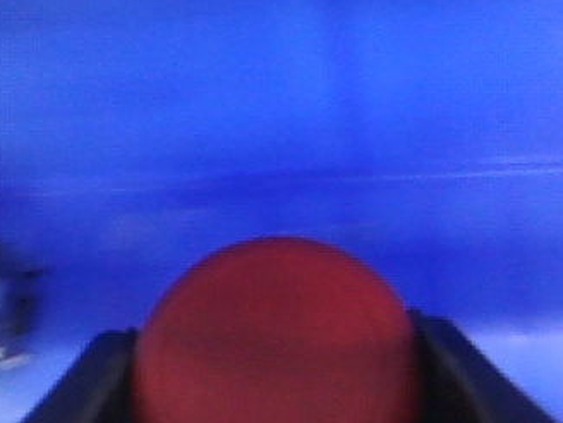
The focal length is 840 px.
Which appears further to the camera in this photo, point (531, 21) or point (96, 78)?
point (96, 78)

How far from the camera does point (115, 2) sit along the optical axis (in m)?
0.15

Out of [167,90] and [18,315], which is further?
[18,315]

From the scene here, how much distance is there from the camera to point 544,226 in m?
0.23

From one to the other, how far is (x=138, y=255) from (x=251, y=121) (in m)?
0.06

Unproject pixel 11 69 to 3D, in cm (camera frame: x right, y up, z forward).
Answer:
(-5.7, 3.0, 17.5)

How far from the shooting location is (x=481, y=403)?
90 mm

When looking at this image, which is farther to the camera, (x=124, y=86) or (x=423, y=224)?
(x=423, y=224)

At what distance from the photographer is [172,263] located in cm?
23.9

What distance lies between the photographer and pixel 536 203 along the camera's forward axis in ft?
0.76

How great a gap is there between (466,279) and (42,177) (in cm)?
12.0

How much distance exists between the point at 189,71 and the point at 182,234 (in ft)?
0.25

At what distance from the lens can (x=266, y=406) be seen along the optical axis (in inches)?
3.88

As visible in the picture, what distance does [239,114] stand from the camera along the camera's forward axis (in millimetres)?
196

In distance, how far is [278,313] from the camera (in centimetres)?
10.3

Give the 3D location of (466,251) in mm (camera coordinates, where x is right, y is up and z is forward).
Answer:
(49, -11, 229)

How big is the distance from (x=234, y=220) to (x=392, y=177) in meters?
0.05

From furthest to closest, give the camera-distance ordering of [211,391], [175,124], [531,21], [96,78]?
[175,124], [96,78], [531,21], [211,391]

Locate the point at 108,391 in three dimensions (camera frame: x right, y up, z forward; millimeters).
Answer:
(-19, -20, 95)

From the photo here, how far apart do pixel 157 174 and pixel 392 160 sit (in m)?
0.07

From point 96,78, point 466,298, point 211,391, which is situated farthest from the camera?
point 466,298

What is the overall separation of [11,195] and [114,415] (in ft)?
0.54

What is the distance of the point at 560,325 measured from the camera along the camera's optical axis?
220 millimetres
